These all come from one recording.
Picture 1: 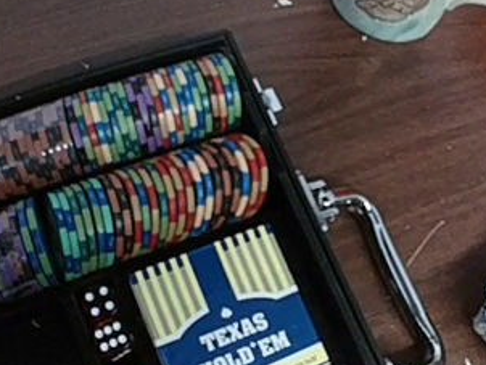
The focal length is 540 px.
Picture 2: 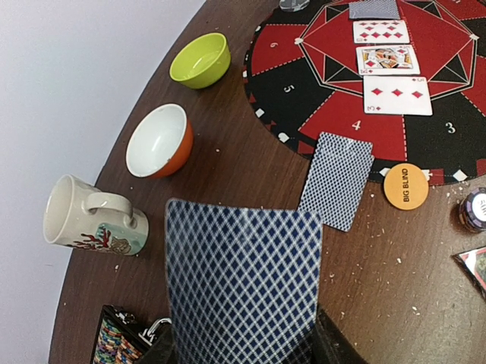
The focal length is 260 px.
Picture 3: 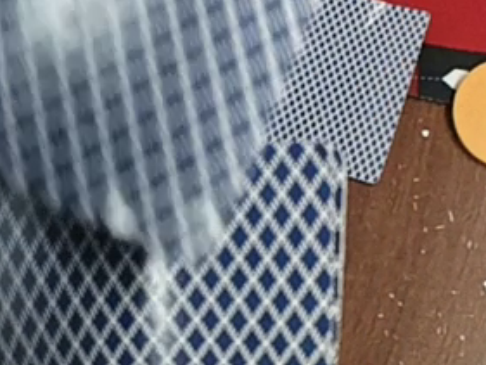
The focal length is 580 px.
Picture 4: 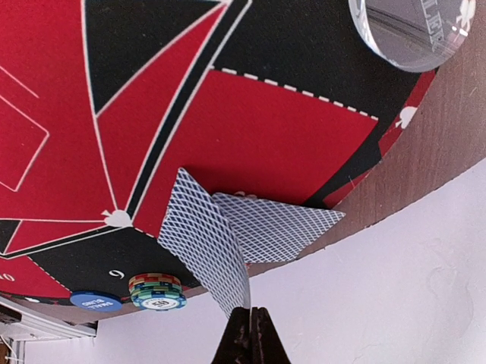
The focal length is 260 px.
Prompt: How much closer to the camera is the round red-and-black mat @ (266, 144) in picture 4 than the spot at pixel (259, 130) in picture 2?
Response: 23 centimeters

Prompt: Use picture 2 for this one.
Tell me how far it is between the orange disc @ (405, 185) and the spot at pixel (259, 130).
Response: 20 centimeters

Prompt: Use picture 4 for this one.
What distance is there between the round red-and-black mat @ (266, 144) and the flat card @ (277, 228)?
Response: 6 centimeters

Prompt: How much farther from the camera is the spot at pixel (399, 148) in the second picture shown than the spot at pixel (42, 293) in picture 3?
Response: 18 centimeters

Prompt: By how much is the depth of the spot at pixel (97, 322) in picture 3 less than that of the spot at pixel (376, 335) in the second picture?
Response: 13 centimeters

